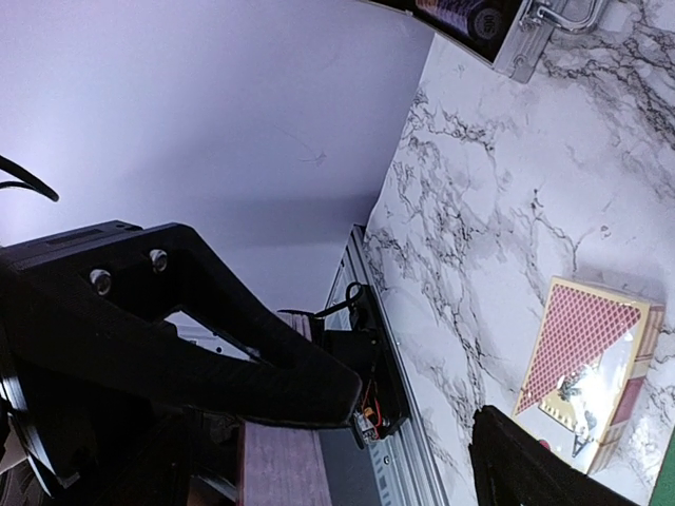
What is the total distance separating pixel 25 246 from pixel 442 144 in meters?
0.34

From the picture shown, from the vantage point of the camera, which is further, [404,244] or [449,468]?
[404,244]

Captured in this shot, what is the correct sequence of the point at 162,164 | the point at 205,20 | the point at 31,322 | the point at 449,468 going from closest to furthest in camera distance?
the point at 31,322
the point at 449,468
the point at 205,20
the point at 162,164

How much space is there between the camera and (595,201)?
166 mm

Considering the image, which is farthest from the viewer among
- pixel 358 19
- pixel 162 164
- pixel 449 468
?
pixel 162 164

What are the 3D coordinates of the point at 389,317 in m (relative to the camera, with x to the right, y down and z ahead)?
(0.070, 0.078, 0.413)

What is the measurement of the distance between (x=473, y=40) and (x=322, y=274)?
472 millimetres

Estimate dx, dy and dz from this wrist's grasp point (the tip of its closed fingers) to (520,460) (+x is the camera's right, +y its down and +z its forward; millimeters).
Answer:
(43, -4, -28)

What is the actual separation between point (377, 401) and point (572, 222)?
28.3 centimetres

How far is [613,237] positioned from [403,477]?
0.995 feet

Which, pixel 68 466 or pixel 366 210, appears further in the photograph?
pixel 366 210

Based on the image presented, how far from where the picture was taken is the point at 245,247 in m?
0.58

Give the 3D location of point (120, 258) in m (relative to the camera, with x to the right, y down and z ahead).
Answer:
(-0.049, 0.002, 0.077)

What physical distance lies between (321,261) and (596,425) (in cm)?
52.3

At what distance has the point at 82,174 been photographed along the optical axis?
0.44 meters

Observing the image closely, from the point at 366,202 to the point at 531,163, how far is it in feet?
1.16

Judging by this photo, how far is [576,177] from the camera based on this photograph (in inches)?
7.09

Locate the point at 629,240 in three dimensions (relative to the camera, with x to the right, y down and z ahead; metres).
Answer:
(0.154, -0.005, 0.142)

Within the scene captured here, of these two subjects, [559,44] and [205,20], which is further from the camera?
[205,20]

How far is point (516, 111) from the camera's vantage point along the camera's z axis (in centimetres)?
23.6

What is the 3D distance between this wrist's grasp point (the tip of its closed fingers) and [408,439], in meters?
0.28

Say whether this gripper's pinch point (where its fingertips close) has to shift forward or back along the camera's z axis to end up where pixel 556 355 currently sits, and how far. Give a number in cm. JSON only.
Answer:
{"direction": "forward", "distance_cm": 6.7}

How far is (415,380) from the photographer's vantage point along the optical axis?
337 millimetres

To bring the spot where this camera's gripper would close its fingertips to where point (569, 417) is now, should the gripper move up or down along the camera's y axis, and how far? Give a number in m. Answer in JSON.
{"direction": "down", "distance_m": 0.033}

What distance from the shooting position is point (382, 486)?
357 millimetres

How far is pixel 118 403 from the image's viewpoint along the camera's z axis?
81mm

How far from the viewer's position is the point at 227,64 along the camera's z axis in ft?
1.30
